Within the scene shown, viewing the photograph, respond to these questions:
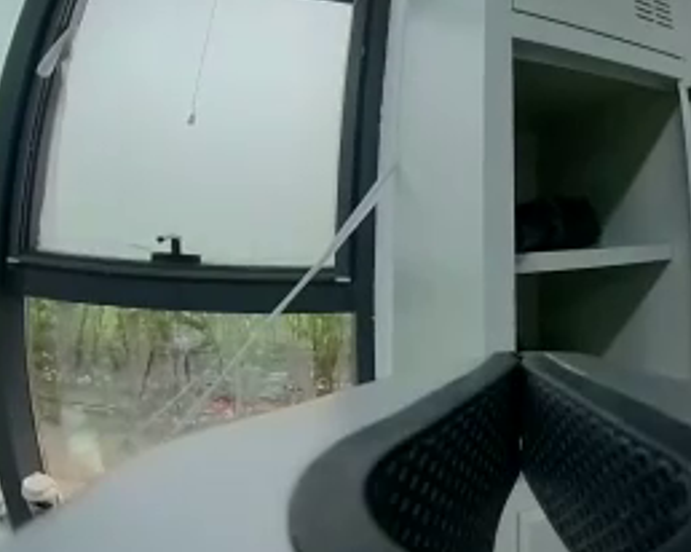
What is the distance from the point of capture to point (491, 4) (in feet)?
0.988

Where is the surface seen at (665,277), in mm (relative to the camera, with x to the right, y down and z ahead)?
(390, 25, 408)

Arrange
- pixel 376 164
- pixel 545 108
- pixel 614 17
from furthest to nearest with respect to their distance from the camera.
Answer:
pixel 376 164 > pixel 545 108 > pixel 614 17

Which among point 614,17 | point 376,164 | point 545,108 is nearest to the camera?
point 614,17

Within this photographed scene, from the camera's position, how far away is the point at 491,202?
0.320 metres

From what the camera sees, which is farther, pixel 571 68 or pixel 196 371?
pixel 196 371

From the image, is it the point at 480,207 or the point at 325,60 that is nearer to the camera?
the point at 480,207

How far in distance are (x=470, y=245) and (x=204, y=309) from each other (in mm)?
788

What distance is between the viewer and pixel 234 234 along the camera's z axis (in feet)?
3.385

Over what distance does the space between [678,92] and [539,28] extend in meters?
0.210

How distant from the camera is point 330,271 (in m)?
1.033

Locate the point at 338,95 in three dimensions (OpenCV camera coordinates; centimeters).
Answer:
(-3.8, -45.4, 100.0)

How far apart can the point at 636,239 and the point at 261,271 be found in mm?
813

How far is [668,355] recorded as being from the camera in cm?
41.3

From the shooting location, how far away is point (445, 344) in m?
0.434

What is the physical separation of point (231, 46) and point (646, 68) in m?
0.969

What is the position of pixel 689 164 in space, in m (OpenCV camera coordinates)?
(0.381, -0.109, 0.332)

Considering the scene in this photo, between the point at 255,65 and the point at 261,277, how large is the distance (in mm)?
515

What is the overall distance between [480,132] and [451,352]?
226 mm

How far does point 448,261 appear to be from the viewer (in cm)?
41.6

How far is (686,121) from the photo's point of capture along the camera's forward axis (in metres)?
0.325

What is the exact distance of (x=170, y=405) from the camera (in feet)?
3.495

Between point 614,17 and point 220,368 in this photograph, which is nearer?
point 614,17
